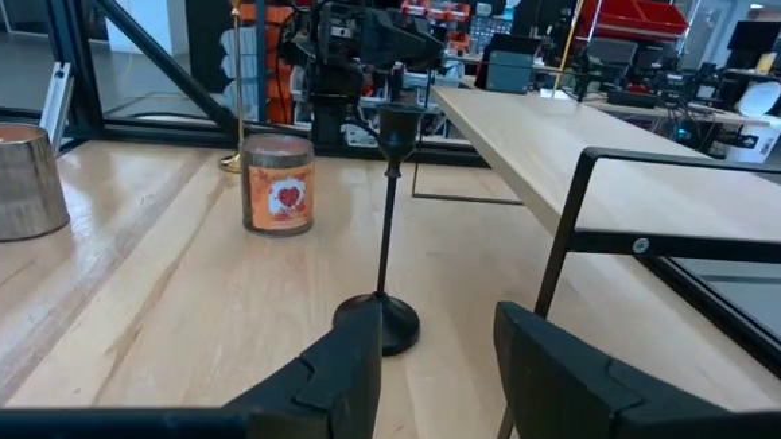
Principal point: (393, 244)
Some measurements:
1. How far is the orange-filled jar from the fingertips along the camera's axes (x forward, y right, z up)? Express x, y, z in mm as the signed offset from the fingertips to it.
(310, -124, 92)
